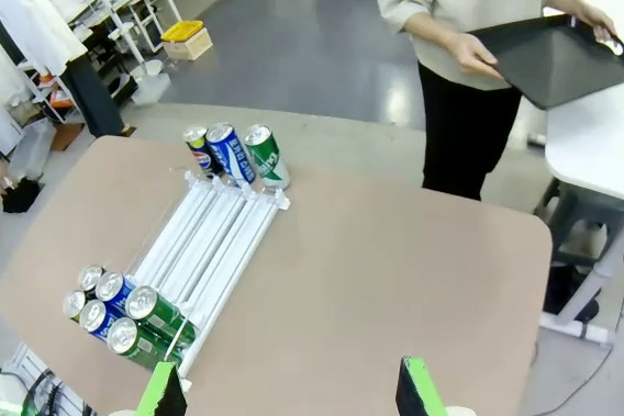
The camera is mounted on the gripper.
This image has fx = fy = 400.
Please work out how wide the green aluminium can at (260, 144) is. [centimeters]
It measures about 4.6 cm.

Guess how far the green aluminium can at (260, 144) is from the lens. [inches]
The green aluminium can at (260, 144) sits about 25.8 in away.

